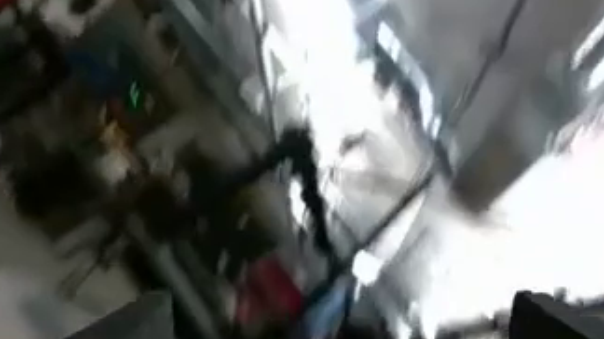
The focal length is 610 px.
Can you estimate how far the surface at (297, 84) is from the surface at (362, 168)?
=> About 0.68 metres.
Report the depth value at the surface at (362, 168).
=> The surface at (362, 168) sits about 3.82 metres away.
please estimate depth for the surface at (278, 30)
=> 3.79 metres.
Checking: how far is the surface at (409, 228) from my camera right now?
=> It's about 3.74 metres away.
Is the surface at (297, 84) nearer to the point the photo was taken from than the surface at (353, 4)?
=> no
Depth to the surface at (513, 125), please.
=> About 2.85 metres.
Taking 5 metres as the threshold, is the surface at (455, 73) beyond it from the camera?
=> no
